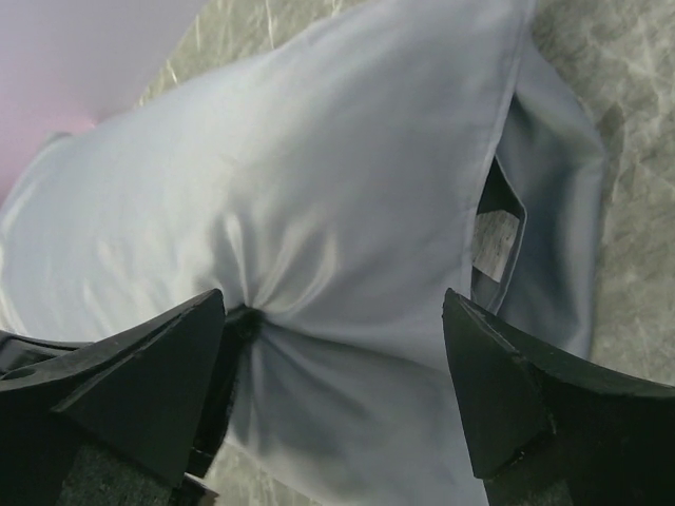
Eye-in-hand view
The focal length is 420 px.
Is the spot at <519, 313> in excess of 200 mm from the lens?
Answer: yes
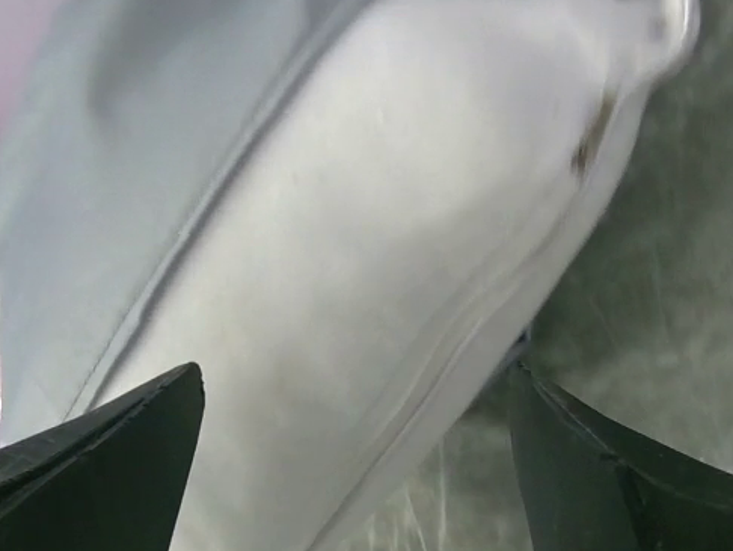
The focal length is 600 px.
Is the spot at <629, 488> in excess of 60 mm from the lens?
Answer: yes
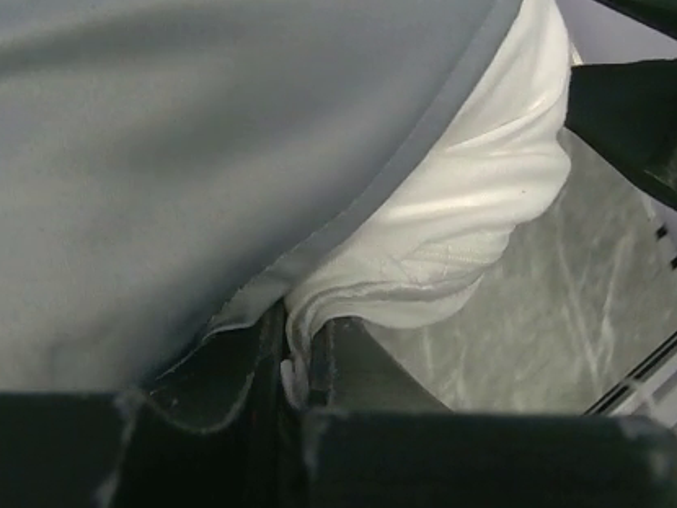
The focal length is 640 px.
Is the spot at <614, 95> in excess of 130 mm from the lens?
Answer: yes
